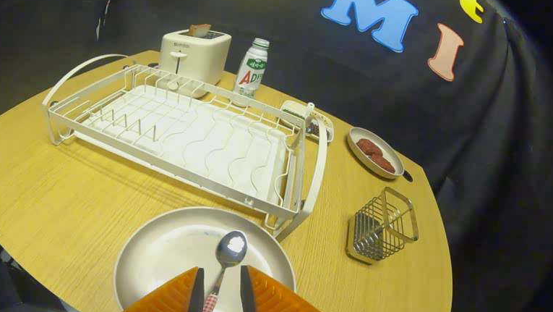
Question: Work out whether the emptied dish rack near (185, 133) or the spot at (63, 117) is the more distant one.
Answer: the emptied dish rack near (185, 133)

Question: How far does the camera sit from the plate near (163, 256)?
Answer: 22.2 cm

Question: Find the distance between the spot at (196, 221) and the camera.
Answer: 26.8 cm

Question: I'd like the distance from the camera to the spot at (23, 207).
Answer: 17.5 cm

Question: The spot at (207, 187) vs the spot at (157, 134): is the first one nearer the camera? Write 1 for yes and 0 for no.
Answer: 1

